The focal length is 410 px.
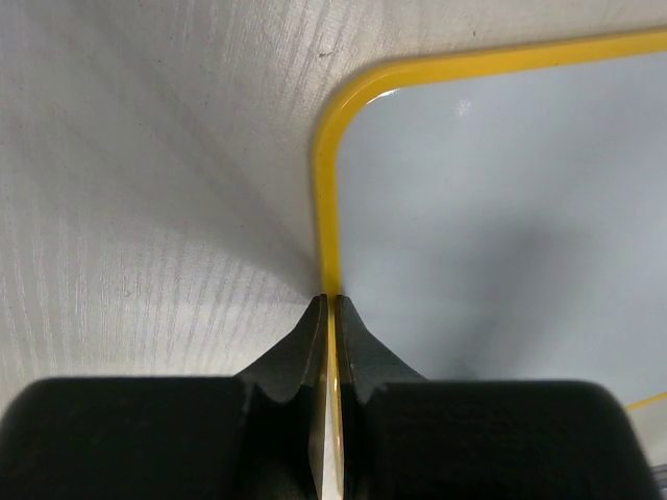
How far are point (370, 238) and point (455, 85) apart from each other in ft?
0.179

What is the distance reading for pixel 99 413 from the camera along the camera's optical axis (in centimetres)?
3.2

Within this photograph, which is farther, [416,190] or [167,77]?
[416,190]

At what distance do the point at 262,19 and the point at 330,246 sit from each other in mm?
70

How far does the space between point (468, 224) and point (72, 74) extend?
0.419ft

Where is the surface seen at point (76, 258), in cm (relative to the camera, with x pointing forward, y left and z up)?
(11.7, 7.5, -0.1)

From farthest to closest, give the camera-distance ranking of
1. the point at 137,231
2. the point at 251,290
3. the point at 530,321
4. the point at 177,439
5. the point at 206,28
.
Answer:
the point at 530,321, the point at 251,290, the point at 137,231, the point at 206,28, the point at 177,439

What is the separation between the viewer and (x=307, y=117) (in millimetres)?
112

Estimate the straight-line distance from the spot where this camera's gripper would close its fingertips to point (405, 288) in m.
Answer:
0.032

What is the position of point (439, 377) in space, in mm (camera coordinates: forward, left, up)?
(207, -52, -62)

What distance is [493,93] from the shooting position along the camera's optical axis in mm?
123

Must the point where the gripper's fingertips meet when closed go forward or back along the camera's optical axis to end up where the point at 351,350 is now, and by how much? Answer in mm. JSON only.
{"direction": "back", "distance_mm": 58}

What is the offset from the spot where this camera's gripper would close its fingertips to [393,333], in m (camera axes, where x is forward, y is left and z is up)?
(0.027, -0.026, -0.016)

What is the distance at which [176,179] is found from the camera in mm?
112

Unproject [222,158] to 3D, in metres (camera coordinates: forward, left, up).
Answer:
(0.112, 0.031, 0.027)

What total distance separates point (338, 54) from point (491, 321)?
14.1 cm

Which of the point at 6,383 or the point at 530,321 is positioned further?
the point at 530,321

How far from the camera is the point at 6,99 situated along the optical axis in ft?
0.299

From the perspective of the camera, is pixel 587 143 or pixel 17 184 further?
pixel 587 143

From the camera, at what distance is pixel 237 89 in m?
0.103

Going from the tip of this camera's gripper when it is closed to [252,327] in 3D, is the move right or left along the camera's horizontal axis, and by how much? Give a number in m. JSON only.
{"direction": "left", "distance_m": 0.029}

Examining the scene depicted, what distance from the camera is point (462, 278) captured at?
0.553ft

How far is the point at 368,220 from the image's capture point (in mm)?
138

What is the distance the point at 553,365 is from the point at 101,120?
250 mm

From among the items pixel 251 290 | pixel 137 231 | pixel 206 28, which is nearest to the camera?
pixel 206 28

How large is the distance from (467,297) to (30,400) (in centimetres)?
16.5

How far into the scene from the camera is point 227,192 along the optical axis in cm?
11.8
